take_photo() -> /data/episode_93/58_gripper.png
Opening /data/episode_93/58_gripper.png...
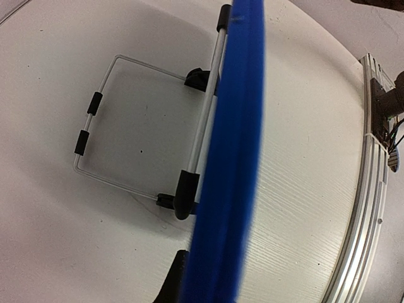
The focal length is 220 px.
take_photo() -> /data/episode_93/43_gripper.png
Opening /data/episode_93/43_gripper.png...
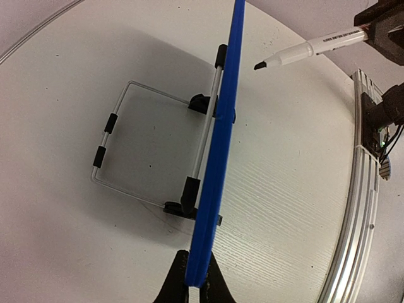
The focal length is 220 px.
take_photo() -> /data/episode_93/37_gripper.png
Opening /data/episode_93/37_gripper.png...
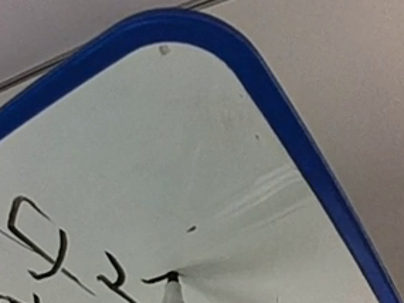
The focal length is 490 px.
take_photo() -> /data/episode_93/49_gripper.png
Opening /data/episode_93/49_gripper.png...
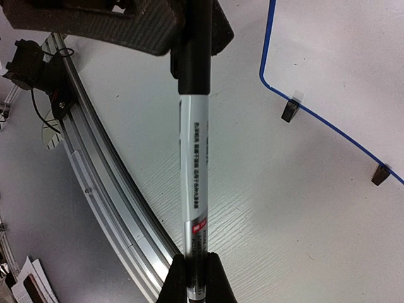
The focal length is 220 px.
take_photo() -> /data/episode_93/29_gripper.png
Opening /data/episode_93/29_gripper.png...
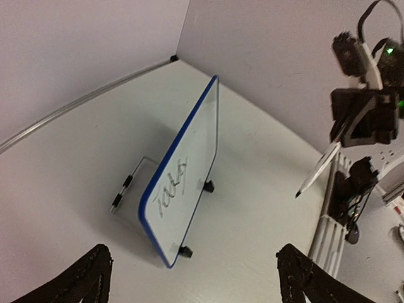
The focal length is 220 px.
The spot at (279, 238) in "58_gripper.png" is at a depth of 25.3 cm.
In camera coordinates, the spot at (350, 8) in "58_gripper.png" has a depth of 37.3 cm.
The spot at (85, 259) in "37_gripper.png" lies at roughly 13.6 cm from the camera.
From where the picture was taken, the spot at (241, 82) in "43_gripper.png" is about 37.6 cm away.
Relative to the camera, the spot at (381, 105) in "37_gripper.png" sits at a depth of 31.9 cm.
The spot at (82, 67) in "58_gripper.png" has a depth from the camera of 25.0 cm.
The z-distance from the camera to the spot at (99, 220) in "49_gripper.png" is 34.1 cm.
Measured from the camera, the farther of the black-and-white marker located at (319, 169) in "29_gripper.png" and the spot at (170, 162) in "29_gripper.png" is the spot at (170, 162) in "29_gripper.png".
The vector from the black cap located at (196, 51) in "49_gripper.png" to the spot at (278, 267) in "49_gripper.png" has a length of 29.3 cm.
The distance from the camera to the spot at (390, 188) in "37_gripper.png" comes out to 28.3 cm.
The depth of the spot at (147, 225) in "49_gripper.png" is 31.5 cm.
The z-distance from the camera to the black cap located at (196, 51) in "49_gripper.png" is 6.4 cm.
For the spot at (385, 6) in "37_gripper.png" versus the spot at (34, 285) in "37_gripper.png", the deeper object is the spot at (385, 6) in "37_gripper.png".
